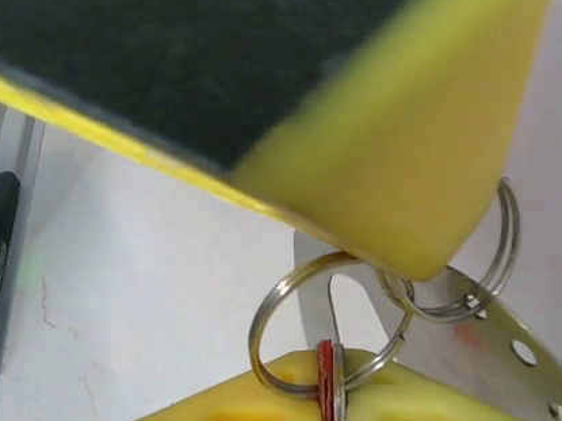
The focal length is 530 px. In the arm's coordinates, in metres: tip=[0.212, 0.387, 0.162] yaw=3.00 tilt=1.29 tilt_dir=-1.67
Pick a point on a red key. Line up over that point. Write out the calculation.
Red key: at (328, 405)
Spot straight below the gripper: below the picture
Offset right in the picture ≈ 0.001 m
Offset up in the picture ≈ -0.014 m (measured in the arm's xy plane; from this camera angle, the point appears above the landing spot)
Picture right, in the arm's axes = (cos(yaw), sin(yaw)) = (cos(3.00), sin(3.00)) = (-0.990, 0.141)
Picture up, in the arm's axes = (-sin(yaw), cos(yaw)) = (-0.141, -0.990)
Move = offset right × picture right + offset up × picture up = 0.001 × (-0.990, 0.141) + (-0.014) × (-0.141, -0.990) = (0.001, 0.014) m
Target = tip + move = (0.212, 0.387) + (0.001, 0.014) = (0.213, 0.401) m
Length of the move = √(0.001² + 0.014²) = 0.014 m
Lined up to begin with (within 0.02 m)? 0.014 < 0.02, so yes
